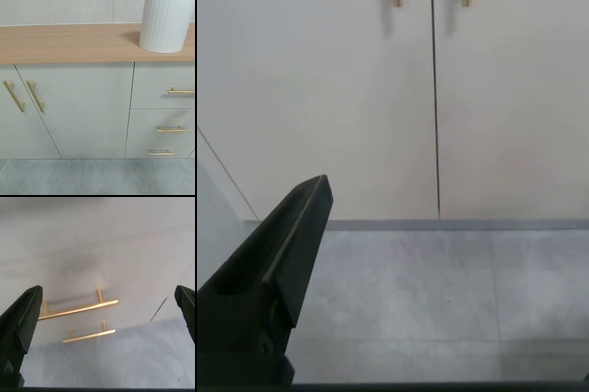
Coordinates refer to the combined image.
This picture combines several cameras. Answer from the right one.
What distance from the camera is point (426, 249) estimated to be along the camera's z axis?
85.7 centimetres

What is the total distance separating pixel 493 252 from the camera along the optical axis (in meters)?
0.830

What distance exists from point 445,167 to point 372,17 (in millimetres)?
287

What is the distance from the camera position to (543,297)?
2.442ft

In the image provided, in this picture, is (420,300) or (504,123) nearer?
(504,123)

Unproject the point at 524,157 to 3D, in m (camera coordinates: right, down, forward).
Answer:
(0.237, -0.070, 0.611)

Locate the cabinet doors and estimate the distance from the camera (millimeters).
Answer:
(526, 98), 517 millimeters

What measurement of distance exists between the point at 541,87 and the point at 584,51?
0.073 meters

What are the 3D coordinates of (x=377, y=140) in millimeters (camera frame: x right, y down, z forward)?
(-24, -93, 608)

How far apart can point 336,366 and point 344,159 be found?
1.334 feet

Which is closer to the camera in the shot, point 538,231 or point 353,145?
point 353,145

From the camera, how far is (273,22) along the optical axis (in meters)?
0.468

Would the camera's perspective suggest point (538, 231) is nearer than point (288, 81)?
No

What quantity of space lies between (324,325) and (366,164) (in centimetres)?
36.1

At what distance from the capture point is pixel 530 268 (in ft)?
2.596

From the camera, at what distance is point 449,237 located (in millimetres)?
872

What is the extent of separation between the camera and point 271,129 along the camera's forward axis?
60.7 cm

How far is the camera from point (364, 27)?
46.1cm
